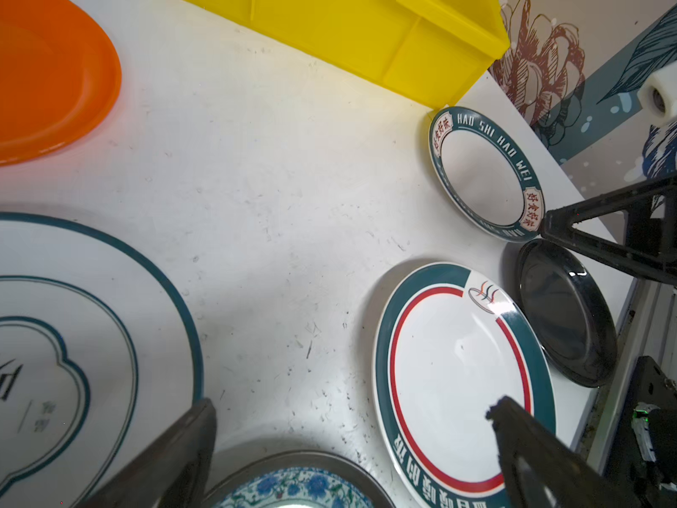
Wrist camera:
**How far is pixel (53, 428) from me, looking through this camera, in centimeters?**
Approximately 14.2 cm

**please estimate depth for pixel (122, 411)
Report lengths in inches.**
Approximately 6.0 in

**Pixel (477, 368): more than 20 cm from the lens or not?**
Yes

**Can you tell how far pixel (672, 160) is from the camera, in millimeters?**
Approximately 388 mm

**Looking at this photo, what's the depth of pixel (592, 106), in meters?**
Approximately 0.433 m

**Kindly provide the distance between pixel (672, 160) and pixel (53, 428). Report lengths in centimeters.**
Approximately 70.1 cm

